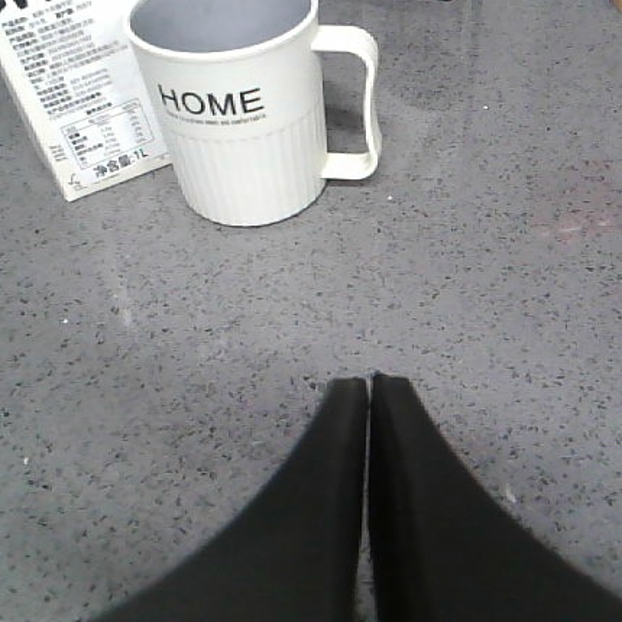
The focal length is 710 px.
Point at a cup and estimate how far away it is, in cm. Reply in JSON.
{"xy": [236, 87], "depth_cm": 29.4}
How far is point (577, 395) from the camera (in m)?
0.280
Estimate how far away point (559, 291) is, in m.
0.316
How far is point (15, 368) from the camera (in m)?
0.298
